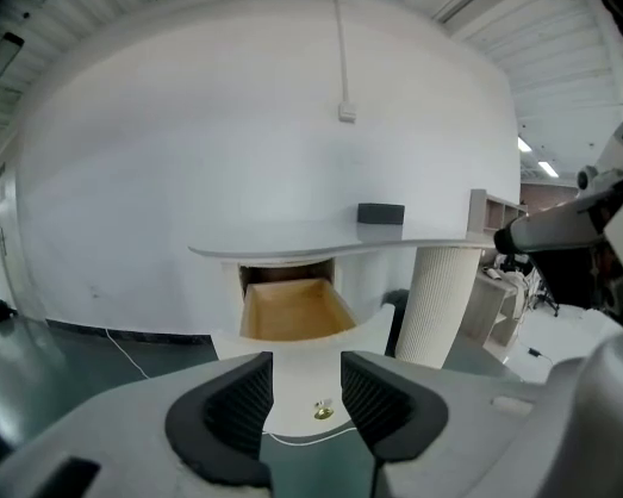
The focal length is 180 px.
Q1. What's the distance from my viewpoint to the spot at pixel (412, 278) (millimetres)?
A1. Approximately 806 millimetres.

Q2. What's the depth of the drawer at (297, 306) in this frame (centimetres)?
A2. 50.7 centimetres from the camera.

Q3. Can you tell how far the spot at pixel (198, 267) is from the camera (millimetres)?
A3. Looks like 878 millimetres.

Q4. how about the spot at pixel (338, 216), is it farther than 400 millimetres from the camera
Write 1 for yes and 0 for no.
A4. 1

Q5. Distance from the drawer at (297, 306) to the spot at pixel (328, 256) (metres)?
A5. I'd say 0.233 metres.

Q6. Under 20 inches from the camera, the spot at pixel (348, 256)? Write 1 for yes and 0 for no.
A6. 0

